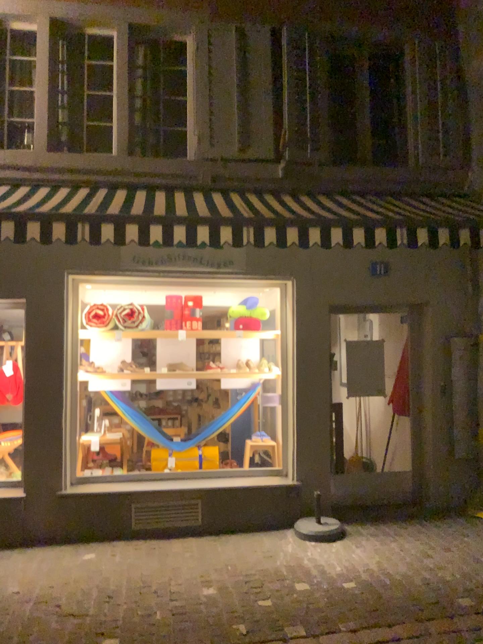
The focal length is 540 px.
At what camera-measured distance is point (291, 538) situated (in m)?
4.78

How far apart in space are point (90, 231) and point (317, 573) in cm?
302

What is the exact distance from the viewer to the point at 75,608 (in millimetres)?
3621

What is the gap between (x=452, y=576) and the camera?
3982mm

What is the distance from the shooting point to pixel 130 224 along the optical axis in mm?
3871

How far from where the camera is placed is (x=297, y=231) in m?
4.02

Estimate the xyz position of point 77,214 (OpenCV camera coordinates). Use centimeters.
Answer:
(-120, -75, 397)

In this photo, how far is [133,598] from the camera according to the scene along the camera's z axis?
3.75 metres

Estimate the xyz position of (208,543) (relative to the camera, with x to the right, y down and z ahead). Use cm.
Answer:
(-28, 202, 478)

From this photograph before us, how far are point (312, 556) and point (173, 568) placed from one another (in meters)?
1.11

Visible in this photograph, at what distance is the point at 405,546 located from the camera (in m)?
4.56

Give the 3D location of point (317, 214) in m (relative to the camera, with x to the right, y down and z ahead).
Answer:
(0.62, -0.82, 4.38)

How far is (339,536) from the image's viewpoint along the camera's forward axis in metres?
4.73

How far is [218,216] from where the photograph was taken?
4184mm

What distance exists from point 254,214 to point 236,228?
15.8 inches

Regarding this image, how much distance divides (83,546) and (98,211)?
116 inches
